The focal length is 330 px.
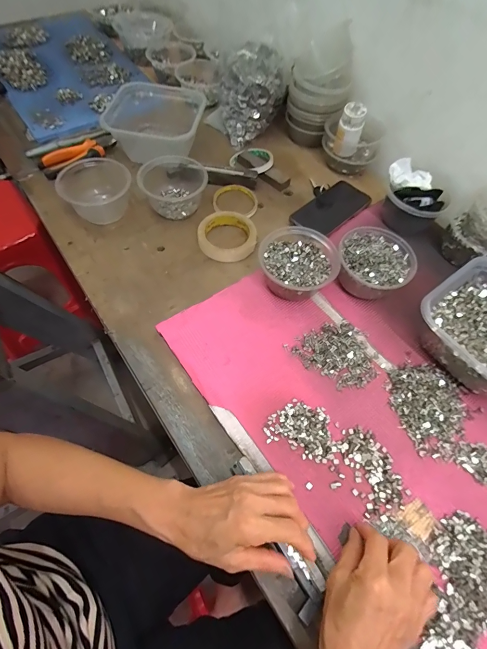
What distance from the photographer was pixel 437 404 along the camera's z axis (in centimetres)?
42.5

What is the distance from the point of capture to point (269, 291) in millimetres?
518

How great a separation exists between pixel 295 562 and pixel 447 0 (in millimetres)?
767

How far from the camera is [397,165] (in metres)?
0.564

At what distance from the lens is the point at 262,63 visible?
25.19 inches

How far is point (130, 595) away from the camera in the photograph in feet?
1.580

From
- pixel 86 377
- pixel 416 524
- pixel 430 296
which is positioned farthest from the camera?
pixel 86 377

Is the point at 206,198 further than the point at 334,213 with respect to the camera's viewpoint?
No

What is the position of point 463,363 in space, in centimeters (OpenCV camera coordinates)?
(27.7, 4.9, 42.2)

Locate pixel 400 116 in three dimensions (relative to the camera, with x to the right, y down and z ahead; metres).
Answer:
(0.280, -0.373, 0.598)

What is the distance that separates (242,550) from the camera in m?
0.312

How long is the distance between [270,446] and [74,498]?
0.214 meters

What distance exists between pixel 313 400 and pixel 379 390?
0.303 ft

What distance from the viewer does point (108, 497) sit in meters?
0.330

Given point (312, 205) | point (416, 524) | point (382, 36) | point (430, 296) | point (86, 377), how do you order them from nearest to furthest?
point (416, 524)
point (430, 296)
point (382, 36)
point (312, 205)
point (86, 377)

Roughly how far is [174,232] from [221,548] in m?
0.469

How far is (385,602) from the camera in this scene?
274mm

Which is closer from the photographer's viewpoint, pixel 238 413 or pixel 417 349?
pixel 238 413

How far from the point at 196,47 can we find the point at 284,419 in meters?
0.915

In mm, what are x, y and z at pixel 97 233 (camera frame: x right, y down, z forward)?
(-249, -156, 572)

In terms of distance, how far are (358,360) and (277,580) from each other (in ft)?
0.900

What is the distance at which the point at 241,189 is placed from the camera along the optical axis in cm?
63.1

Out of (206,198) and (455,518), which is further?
(206,198)
